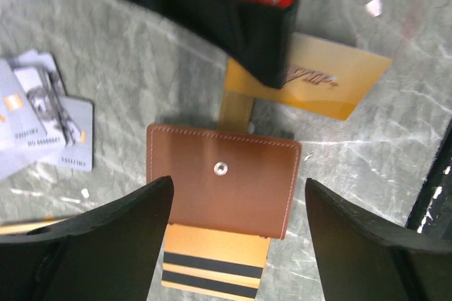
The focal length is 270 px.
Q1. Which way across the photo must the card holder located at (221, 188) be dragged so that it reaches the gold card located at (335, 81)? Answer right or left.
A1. right

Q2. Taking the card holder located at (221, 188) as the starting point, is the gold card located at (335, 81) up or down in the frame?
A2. up

